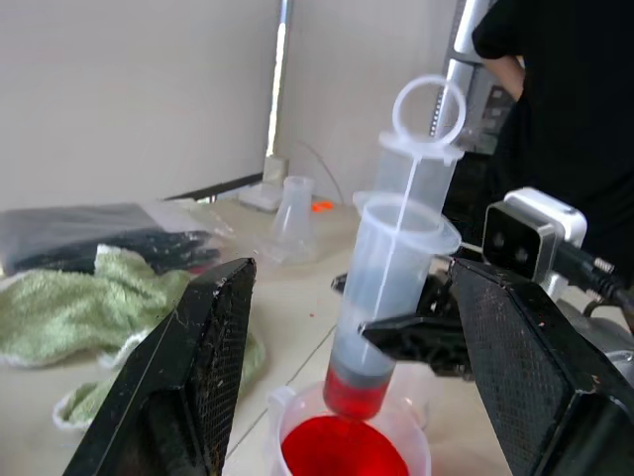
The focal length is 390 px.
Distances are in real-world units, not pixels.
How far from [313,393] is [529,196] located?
187 mm

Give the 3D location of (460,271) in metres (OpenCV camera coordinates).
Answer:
(0.037, 0.008, 0.100)

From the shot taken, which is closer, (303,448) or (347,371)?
(347,371)

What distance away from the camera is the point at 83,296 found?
0.40 metres

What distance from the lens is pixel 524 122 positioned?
0.89 m

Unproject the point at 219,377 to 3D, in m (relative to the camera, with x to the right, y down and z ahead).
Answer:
(-0.018, 0.026, 0.073)

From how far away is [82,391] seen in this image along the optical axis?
0.32 meters

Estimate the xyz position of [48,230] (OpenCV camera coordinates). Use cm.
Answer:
(-31.7, -1.1, 45.7)

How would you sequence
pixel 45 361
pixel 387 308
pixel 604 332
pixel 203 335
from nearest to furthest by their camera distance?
pixel 203 335 → pixel 387 308 → pixel 604 332 → pixel 45 361

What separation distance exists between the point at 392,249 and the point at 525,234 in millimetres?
82

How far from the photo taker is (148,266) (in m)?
0.43

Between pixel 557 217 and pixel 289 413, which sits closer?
pixel 557 217

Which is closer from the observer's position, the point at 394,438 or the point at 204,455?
the point at 204,455

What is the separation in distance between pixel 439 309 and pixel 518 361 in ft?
0.55

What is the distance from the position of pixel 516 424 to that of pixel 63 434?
0.36 m

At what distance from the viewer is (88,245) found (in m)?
0.44

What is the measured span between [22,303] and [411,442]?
14.80 inches

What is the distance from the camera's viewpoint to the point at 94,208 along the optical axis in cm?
54.4

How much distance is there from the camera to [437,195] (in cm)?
17.6

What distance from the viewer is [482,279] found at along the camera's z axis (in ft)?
0.29

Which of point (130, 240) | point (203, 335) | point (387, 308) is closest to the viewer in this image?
point (203, 335)

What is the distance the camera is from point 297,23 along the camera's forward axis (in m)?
1.15
